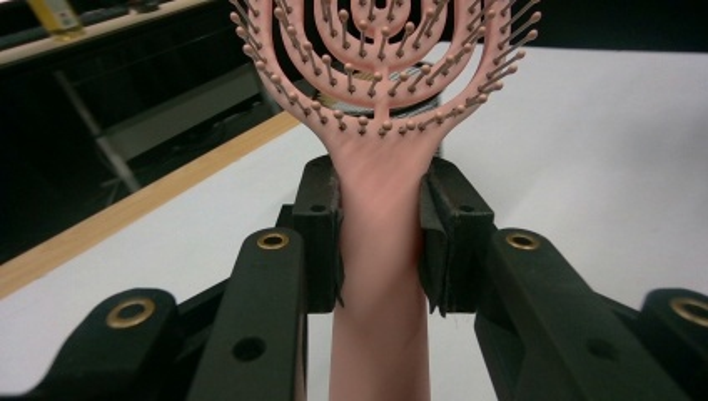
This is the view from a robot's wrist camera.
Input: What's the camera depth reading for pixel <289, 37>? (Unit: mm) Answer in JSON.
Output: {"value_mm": 90}
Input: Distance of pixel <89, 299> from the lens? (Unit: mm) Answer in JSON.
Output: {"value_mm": 273}
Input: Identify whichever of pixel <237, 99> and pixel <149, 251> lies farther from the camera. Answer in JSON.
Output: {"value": "pixel <237, 99>"}
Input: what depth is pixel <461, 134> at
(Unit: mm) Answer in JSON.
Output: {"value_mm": 362}
